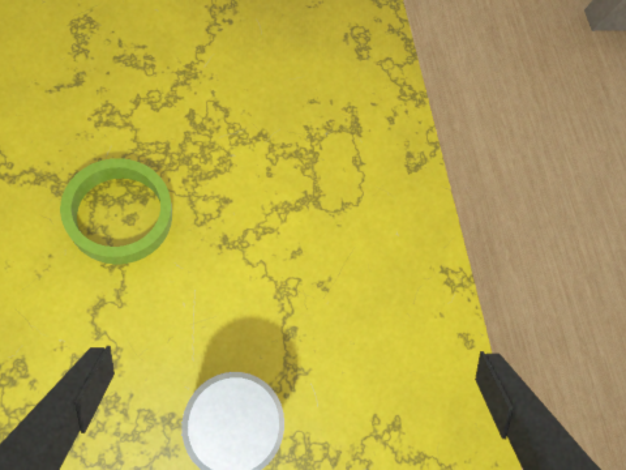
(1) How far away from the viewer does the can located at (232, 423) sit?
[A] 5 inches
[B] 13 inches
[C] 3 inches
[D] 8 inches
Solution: B
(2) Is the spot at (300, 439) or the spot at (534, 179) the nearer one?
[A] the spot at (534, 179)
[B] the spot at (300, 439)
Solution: B
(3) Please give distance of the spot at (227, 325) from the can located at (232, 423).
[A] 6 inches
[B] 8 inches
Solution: A
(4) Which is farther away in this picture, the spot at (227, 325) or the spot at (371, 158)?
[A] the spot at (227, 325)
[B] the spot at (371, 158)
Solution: B
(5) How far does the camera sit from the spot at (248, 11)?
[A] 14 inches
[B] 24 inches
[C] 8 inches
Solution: B
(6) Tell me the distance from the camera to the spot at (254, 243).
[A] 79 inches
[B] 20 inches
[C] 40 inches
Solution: B
